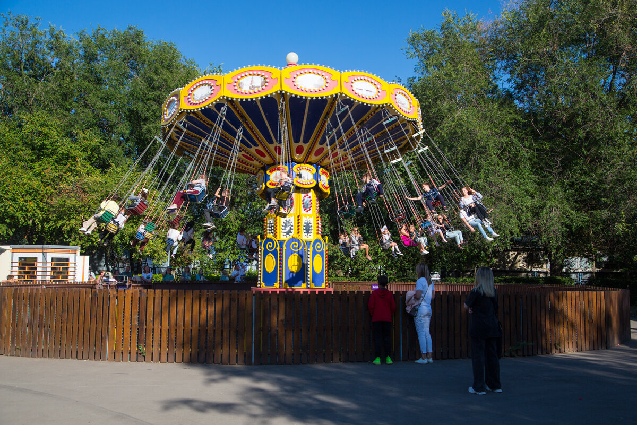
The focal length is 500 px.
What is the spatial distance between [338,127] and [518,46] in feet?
50.1

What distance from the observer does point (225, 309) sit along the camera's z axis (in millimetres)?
8312

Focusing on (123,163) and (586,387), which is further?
(123,163)

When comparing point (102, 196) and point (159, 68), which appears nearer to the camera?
point (102, 196)

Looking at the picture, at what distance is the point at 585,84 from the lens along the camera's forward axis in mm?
21312

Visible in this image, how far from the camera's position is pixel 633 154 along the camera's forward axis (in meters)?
20.4

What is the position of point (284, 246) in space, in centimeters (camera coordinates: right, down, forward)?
(-88, 89, 1307)

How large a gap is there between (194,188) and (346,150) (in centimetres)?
496

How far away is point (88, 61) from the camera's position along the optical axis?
3747cm

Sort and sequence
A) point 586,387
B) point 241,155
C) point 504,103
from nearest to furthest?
1. point 586,387
2. point 241,155
3. point 504,103

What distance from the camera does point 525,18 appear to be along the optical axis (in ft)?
81.0

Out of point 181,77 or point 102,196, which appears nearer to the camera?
point 102,196

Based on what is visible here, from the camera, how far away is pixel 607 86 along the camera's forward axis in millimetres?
23906

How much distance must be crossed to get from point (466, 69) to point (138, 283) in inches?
705

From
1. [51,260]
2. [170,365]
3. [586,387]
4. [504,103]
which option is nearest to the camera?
[586,387]

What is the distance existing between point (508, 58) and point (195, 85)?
756 inches

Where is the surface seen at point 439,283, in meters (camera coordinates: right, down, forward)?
(4.87, 2.85, 20.16)

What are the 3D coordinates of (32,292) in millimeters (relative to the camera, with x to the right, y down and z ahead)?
(-5141, 1429, 8977)

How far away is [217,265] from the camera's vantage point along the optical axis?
29.4 metres

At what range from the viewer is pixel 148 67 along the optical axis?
34.9 meters

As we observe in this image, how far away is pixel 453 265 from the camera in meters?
24.4

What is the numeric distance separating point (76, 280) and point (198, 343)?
15.7 m

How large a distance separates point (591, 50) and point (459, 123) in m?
7.63
